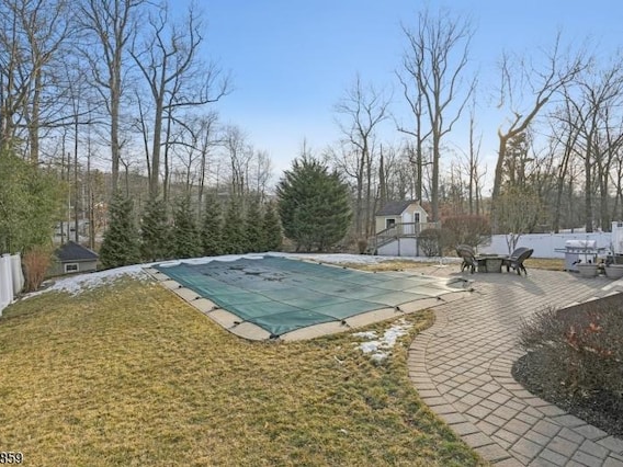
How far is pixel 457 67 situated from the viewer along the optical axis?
21.3 meters

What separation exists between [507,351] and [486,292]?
3.70m

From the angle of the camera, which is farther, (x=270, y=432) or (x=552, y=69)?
(x=552, y=69)

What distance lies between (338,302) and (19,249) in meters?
8.57

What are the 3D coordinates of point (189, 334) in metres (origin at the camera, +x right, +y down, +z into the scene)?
(-1.68, 1.39, 5.05)

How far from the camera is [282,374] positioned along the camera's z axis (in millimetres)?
3551

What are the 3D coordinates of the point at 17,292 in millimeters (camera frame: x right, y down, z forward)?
(-7280, 1452, 9145)

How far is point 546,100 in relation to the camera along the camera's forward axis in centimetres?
1925

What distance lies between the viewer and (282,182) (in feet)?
65.7

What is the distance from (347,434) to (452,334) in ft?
8.75

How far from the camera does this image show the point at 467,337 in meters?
4.58

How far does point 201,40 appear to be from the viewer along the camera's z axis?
20.1 m

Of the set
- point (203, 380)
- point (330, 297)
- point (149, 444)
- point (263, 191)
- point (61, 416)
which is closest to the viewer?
point (149, 444)

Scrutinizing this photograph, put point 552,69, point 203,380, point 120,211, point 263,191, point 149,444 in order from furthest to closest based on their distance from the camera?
1. point 263,191
2. point 552,69
3. point 120,211
4. point 203,380
5. point 149,444

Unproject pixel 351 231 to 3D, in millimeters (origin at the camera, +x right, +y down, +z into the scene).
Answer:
(2889, -117, 26412)

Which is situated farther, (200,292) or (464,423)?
(200,292)

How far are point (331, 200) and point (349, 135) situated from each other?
10494 millimetres

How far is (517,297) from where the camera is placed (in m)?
6.94

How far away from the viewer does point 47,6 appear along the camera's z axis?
12.5 meters

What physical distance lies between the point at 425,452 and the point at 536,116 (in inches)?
874

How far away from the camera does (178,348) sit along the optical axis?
178 inches

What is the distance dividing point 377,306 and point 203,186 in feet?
81.5

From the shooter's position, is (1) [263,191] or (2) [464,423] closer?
(2) [464,423]
